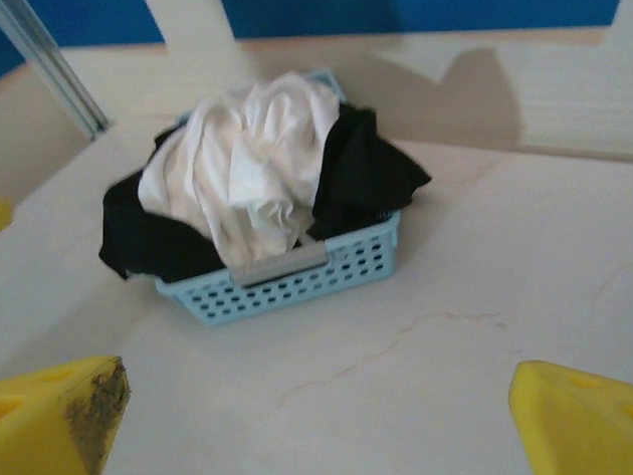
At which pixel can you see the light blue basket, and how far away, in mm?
(296, 286), 355 mm

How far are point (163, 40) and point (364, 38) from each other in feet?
1.01

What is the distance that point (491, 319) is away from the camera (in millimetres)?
329

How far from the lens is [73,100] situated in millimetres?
719

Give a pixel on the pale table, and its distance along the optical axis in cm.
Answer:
(446, 327), 33.3 cm

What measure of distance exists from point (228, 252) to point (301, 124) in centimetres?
13.5

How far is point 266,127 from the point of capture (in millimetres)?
362

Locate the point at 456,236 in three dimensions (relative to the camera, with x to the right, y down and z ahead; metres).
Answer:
(0.139, -0.001, 0.392)

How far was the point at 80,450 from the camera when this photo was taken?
7.8 cm

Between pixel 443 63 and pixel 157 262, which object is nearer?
pixel 157 262

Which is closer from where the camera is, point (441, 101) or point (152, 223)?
point (152, 223)

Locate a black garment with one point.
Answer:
(366, 176)

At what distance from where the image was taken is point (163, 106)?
0.68 metres

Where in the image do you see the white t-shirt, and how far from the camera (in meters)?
(246, 166), 0.336 meters

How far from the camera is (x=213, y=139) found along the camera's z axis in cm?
36.5

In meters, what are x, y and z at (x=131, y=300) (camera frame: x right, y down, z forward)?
(-0.203, 0.069, 0.430)

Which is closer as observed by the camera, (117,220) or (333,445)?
(333,445)

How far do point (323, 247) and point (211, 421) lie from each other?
17.1 cm

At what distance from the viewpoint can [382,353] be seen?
33.1 centimetres

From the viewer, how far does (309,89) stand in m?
0.39

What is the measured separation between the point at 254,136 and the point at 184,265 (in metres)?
0.13
